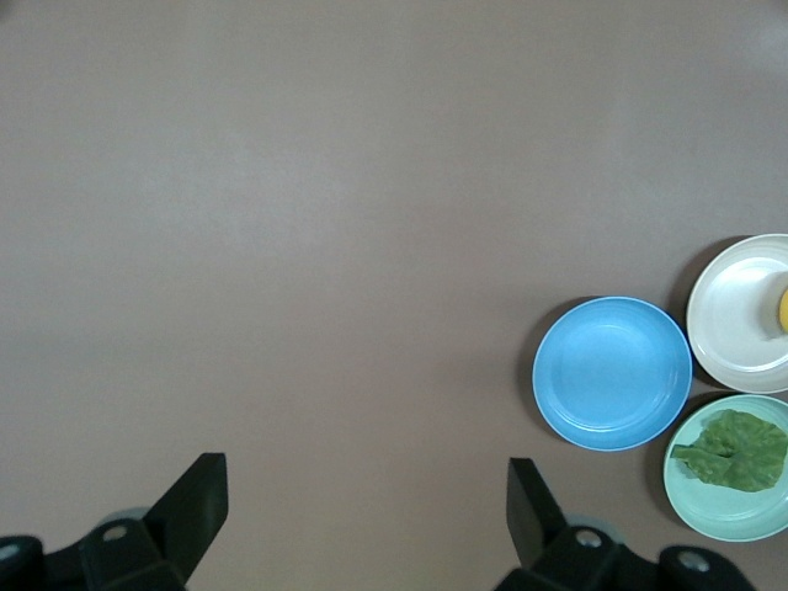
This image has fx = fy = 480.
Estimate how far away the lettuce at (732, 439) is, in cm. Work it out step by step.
Physical span ~ 9.9 cm
Edges: (721, 485), (739, 411)
Apparent span = sqrt((739 - 721)**2 + (485 - 411)**2) = 76 px
Depth = focal length * physical span / apparent span = 480 * 9.9 / 76 = 62.5 cm
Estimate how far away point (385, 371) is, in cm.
62.0
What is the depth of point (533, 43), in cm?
56.9
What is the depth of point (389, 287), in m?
0.607
